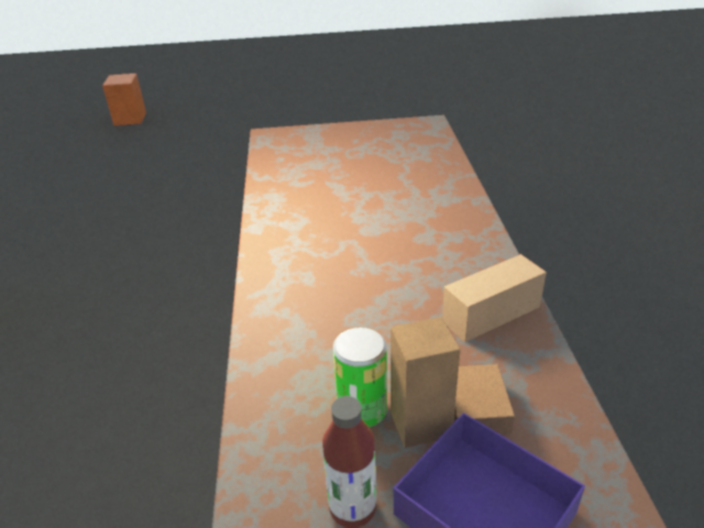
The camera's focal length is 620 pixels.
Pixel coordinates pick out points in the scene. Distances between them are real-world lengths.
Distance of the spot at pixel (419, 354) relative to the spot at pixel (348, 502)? about 17.6cm
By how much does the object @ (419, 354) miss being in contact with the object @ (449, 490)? about 1.0cm
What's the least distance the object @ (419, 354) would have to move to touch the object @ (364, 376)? about 0.5cm
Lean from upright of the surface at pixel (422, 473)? about 1°
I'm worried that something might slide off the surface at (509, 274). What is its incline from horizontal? about 0°
